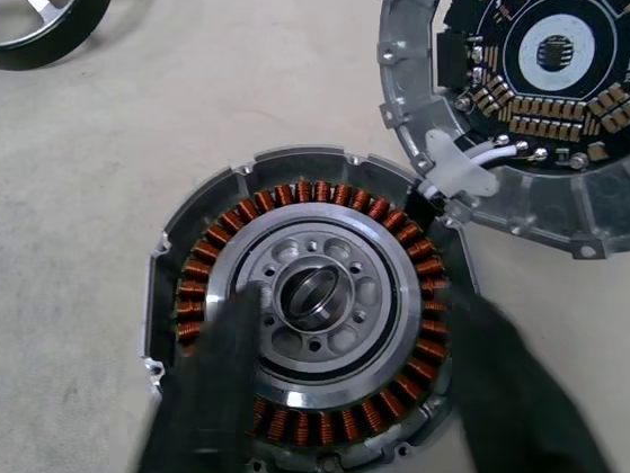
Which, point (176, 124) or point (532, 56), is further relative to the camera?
point (176, 124)

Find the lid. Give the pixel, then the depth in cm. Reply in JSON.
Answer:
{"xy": [533, 95], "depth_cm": 9.5}

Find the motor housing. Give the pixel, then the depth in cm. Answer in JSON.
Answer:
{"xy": [308, 311], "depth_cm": 11.2}

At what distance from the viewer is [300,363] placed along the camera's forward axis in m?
0.10

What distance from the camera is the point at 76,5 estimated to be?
6.60 inches

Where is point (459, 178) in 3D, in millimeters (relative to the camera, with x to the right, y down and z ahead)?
(36, -14, 111)

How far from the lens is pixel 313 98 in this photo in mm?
176

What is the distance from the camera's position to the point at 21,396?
4.82 inches

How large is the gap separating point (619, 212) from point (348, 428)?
0.07 meters

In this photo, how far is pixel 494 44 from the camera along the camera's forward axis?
0.320ft

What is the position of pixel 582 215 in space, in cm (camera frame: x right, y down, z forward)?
(5.6, -0.4, 9.4)

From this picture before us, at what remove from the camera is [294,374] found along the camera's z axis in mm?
104

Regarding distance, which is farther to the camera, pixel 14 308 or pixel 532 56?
pixel 14 308

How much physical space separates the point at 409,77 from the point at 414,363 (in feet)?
0.23

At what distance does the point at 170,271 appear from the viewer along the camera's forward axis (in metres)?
0.12

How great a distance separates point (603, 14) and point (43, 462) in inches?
6.46

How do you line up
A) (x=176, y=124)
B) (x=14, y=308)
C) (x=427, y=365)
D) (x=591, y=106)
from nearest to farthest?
(x=591, y=106) < (x=427, y=365) < (x=14, y=308) < (x=176, y=124)

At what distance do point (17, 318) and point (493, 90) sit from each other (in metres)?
0.15

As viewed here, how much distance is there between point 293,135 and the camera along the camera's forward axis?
16.7 cm
